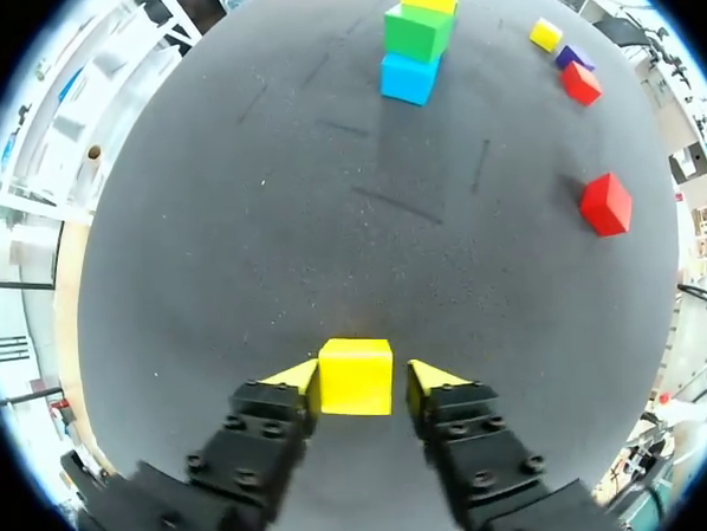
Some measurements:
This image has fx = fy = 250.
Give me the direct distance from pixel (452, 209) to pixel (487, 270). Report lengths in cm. Close to 3.9 centimetres.
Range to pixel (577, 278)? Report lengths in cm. Roughly 11.4 centimetres from the viewpoint.
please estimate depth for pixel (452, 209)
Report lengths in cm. That's 12.7 centimetres.
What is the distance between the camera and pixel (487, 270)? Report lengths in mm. The camera is 122 millimetres from pixel (487, 270).
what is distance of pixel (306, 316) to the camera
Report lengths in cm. Approximately 12.9 centimetres.
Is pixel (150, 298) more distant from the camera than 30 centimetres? No
